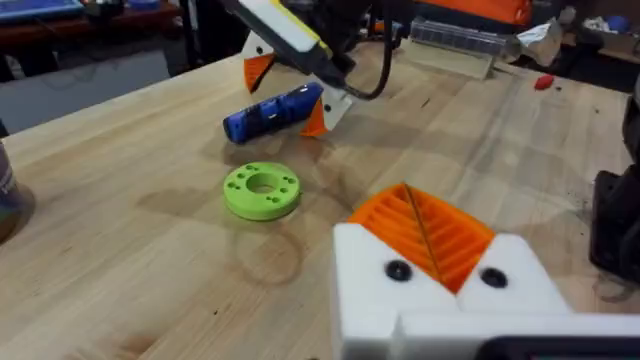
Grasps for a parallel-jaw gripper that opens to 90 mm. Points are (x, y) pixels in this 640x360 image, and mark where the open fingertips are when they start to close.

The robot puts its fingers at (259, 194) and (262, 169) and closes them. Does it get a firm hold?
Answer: Yes

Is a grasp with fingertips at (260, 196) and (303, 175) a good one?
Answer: Yes

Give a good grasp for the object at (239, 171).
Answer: [[229, 228], [266, 191]]

